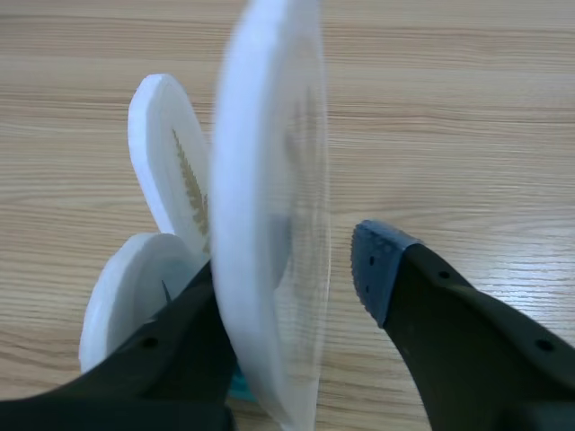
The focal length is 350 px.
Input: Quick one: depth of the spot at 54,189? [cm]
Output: 23.0cm.
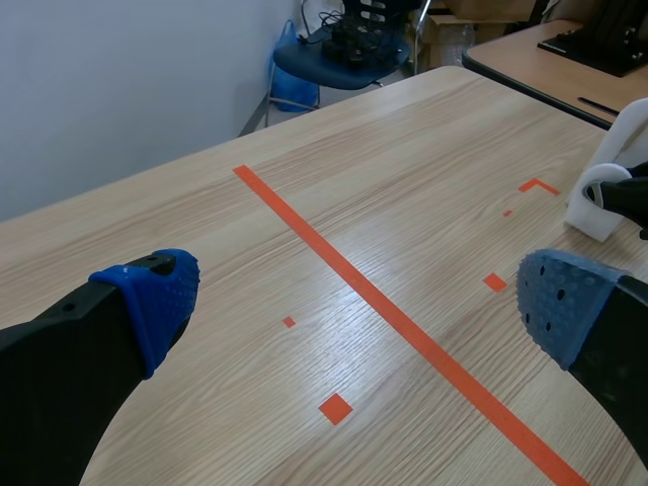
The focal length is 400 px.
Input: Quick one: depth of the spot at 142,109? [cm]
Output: 104.1cm.
